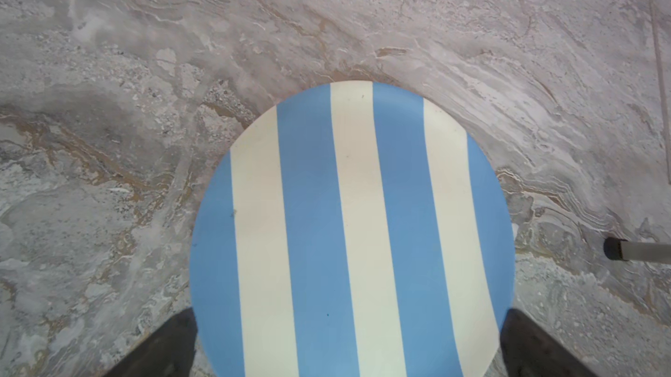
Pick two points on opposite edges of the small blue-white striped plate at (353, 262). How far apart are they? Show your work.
Real span ~ 20.4 cm
Opposite edges: (190, 257), (514, 257)
Apparent span = 514 - 190 = 324 px
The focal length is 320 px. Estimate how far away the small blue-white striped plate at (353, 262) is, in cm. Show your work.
Distance = focal length * real span / apparent span = 320 * 20.4 / 324 = 20.1 cm
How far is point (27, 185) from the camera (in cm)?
17.0
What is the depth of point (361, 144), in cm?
21.1
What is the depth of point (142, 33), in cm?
19.5
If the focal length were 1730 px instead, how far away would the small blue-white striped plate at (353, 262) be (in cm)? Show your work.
Distance = focal length * real span / apparent span = 1730 * 20.4 / 324 = 108.9 cm
